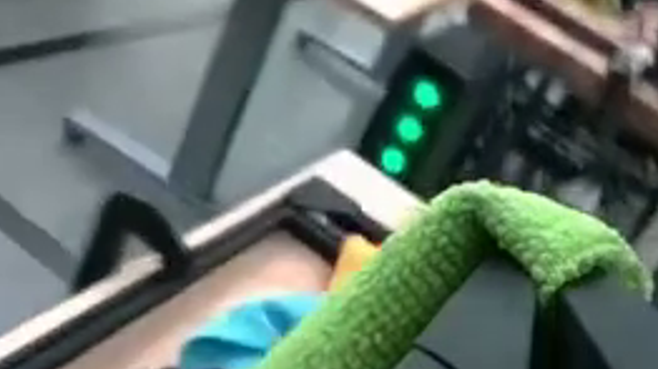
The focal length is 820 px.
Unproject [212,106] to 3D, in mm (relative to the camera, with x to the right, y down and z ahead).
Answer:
(-260, -182, 1952)

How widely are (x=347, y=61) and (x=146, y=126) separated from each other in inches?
38.12

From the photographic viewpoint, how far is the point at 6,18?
2697 millimetres

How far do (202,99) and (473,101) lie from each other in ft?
2.53

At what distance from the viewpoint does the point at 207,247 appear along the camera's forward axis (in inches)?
27.61

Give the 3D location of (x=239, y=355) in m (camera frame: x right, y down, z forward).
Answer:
(-0.058, 0.117, 0.582)

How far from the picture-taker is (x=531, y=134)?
2.80m

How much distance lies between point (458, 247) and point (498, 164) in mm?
2813

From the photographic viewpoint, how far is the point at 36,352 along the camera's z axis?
0.57 metres

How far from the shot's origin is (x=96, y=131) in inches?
88.95

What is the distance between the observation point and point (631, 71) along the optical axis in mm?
1700

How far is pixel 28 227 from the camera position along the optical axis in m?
1.97

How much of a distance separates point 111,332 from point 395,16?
3.200 ft

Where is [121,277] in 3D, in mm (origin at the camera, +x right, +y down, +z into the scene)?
(-151, 69, 648)

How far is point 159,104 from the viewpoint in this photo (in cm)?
262.3

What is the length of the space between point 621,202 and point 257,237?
2.21 meters

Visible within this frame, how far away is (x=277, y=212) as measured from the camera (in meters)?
0.78
